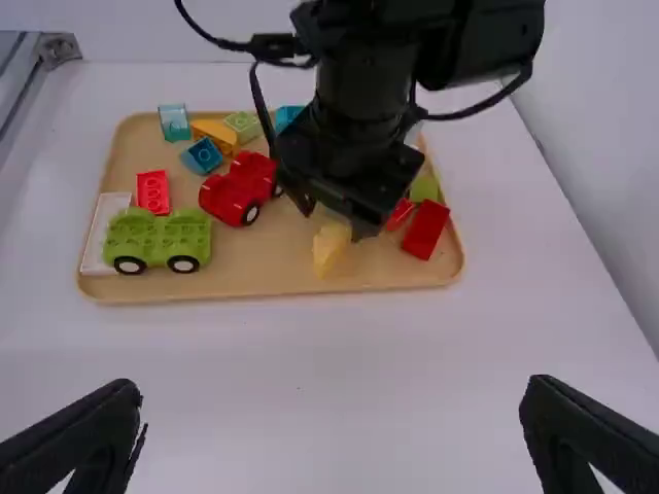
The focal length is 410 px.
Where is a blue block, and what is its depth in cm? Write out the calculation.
Location: (201, 155)
Endpoints: (188, 168), (216, 147)
Size in the image = sqrt((216 - 188)^2 + (168 - 147)^2) = 35 px
Real size: about 4.0 cm
Distance from the camera = focal length * real size / size in the image = 410 * 4.0 / 35 = 46.9 cm
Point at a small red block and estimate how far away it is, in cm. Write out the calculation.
Location: (152, 192)
Endpoints: (136, 194), (169, 191)
Size in the image = sqrt((169 - 136)^2 + (194 - 191)^2) = 33 px
Real size: about 3.5 cm
Distance from the camera = focal length * real size / size in the image = 410 * 3.5 / 33 = 43.5 cm
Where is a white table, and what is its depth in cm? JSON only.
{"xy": [340, 397], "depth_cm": 34.1}
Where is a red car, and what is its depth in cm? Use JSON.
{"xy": [242, 186], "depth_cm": 42.6}
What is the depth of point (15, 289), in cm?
37.0
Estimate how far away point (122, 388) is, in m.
0.088
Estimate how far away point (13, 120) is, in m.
0.485
